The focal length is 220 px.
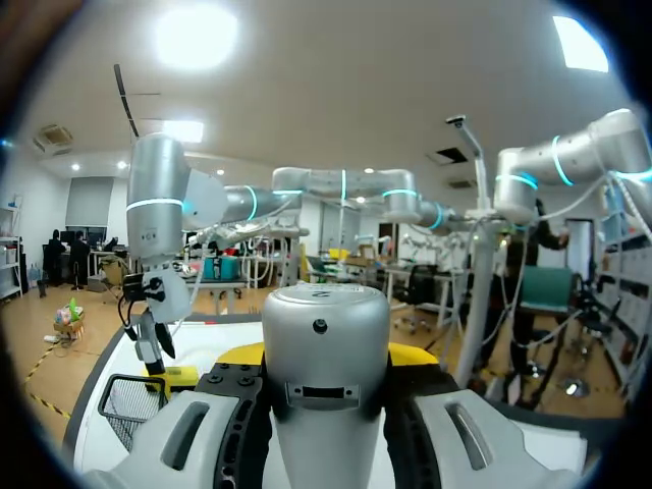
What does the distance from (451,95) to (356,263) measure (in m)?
3.677

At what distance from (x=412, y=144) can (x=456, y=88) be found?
1.374 m

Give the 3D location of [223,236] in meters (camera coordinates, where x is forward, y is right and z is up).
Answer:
(1.513, -0.827, 0.117)

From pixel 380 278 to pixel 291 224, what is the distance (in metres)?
3.360

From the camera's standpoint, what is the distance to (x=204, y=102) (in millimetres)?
1759

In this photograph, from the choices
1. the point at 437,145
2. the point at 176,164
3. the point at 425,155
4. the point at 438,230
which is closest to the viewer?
the point at 176,164

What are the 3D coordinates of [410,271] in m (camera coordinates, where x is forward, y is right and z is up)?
(3.191, 1.221, -0.301)

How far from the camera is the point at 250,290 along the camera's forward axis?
430.5 centimetres

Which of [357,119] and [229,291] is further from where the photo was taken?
[357,119]

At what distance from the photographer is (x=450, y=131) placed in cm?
212.7

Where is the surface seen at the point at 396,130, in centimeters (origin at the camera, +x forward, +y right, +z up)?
(242.7, 86.1, 159.5)

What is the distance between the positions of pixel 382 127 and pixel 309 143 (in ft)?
3.887

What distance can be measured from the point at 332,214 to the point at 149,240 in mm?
5070

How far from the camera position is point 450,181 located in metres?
3.824

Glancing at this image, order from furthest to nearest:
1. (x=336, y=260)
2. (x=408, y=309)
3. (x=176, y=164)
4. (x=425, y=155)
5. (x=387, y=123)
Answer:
(x=336, y=260) → (x=408, y=309) → (x=425, y=155) → (x=387, y=123) → (x=176, y=164)

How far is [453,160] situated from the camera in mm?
2891

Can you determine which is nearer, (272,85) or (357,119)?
(272,85)

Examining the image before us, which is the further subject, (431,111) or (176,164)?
(431,111)

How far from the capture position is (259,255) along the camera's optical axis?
15.856 ft

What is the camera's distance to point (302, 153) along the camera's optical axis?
3.417 meters

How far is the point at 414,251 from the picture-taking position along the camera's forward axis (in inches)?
145.55

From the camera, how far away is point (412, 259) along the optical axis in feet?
11.691

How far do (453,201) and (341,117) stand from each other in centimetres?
336.2
